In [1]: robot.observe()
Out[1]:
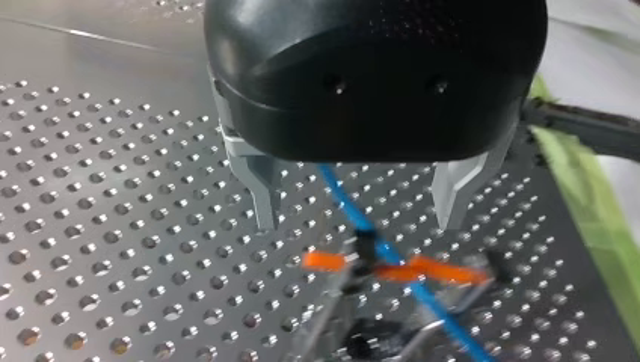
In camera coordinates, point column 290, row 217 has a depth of 29.2 centimeters.
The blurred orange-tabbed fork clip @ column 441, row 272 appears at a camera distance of 9.2 centimeters.
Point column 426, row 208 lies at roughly 32.8 centimeters from the camera.
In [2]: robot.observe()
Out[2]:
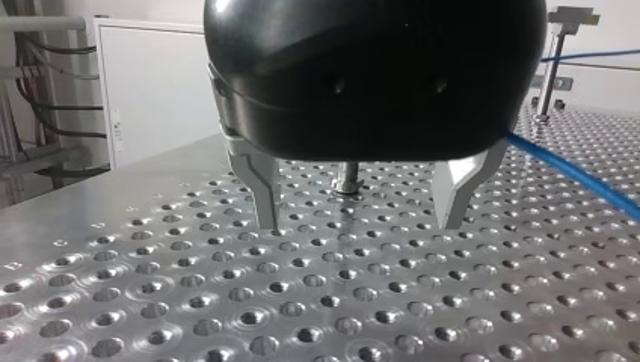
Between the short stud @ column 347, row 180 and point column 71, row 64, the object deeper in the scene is point column 71, row 64.
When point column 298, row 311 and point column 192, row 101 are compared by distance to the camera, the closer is point column 298, row 311.
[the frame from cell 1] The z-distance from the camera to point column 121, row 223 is 26.0 centimeters.
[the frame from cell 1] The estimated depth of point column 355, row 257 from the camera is 8.3 centimeters.
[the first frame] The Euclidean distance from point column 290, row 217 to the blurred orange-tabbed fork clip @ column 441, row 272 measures 20.6 centimeters.
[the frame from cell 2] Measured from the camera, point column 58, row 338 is 13.6 centimeters away.
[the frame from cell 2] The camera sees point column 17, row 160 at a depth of 169.8 centimeters.
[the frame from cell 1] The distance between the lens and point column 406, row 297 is 27.5 centimeters.
